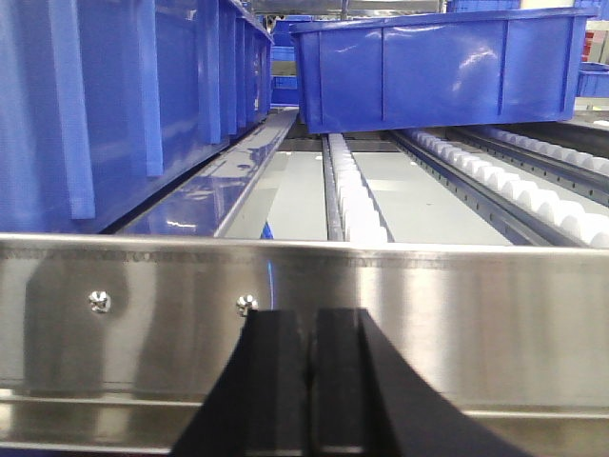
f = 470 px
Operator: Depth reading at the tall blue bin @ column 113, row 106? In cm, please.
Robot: 25.7 cm
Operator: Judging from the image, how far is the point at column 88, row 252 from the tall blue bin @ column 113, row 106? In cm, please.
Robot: 10.6 cm
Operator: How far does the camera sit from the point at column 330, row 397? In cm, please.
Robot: 8.0 cm
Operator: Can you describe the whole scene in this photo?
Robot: A shiny metal frame with a conveyor-like surface stretches away from the camera, with rows of pale rollers or wheels running along it. Large blue containers or panels stand on the left and at the back. Dark gripper fingers, out of focus, reach up from the bottom edge.
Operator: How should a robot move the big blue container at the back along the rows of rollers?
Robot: Push it gently and steadily along the rollers.
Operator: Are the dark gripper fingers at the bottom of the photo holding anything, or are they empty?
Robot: They look empty.
